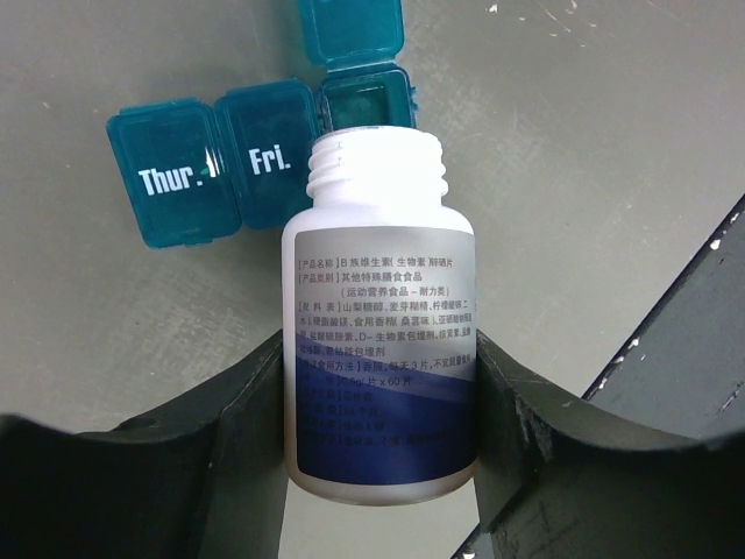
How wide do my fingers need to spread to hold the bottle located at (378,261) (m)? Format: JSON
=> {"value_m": 0.046}
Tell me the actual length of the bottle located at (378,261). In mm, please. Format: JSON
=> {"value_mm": 84}
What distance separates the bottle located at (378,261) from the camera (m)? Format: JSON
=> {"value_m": 0.098}
